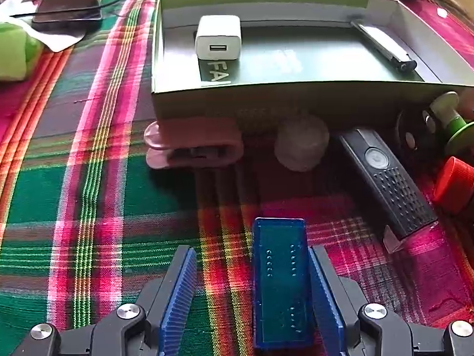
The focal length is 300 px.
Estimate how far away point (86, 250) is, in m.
0.12
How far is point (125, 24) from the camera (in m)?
0.25
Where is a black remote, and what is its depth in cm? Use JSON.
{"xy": [391, 199], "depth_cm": 12.6}
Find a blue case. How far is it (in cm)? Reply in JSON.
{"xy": [283, 323], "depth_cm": 10.2}
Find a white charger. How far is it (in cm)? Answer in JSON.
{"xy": [218, 42], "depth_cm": 19.9}
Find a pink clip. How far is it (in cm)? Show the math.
Location: (199, 141)
Edge pixels: (146, 144), (242, 141)
Span in the image = √((242 - 146)² + (144 - 141)²) = 96 px
Actual span ≈ 4.5 cm
Distance = focal length × actual span / span in the image = 300 × 4.5 / 96 = 14.1 cm
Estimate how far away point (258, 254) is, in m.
0.12
